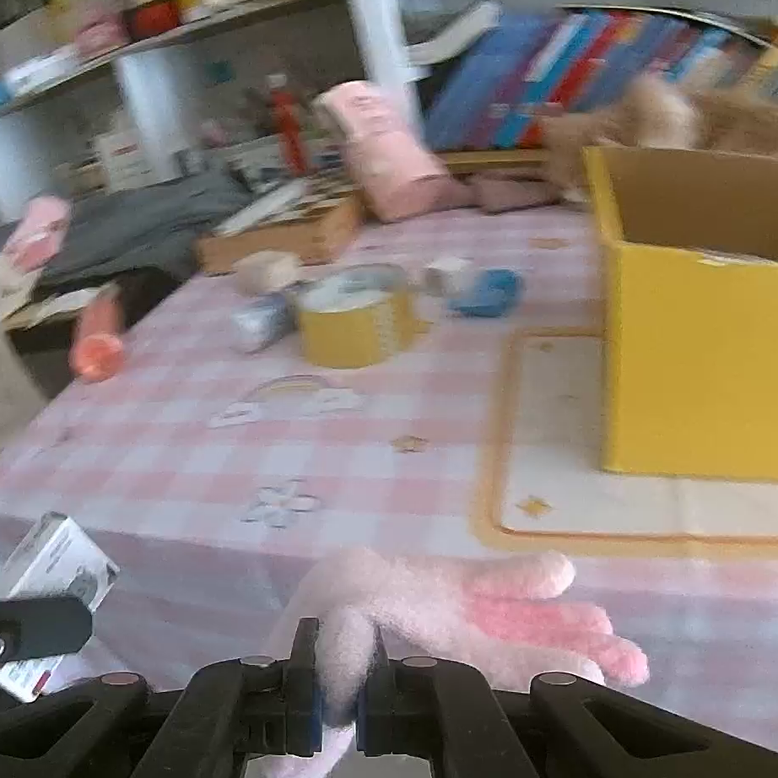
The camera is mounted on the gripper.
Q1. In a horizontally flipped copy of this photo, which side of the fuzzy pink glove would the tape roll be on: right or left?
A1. Right

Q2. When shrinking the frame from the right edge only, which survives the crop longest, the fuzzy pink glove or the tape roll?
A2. The tape roll

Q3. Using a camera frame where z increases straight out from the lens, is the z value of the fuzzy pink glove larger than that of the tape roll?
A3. No

